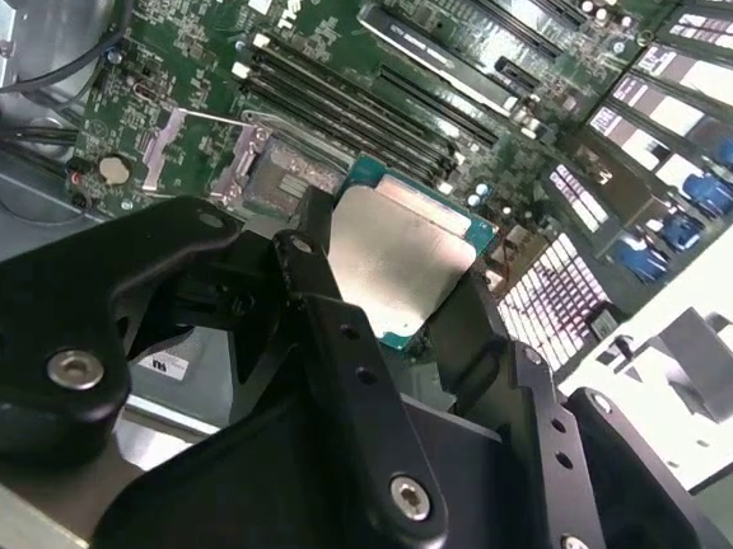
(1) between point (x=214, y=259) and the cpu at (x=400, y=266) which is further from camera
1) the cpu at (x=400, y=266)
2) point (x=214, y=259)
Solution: 1) the cpu at (x=400, y=266)
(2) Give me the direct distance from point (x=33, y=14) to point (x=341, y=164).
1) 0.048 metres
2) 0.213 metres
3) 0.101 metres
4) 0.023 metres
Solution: 2) 0.213 metres
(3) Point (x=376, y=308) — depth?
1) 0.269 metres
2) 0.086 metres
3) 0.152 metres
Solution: 3) 0.152 metres
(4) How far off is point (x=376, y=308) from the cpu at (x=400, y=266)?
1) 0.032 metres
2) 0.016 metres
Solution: 2) 0.016 metres
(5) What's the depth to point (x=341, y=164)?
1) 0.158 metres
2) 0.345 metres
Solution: 2) 0.345 metres
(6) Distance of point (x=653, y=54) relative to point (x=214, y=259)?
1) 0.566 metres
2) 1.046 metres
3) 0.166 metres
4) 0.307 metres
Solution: 4) 0.307 metres
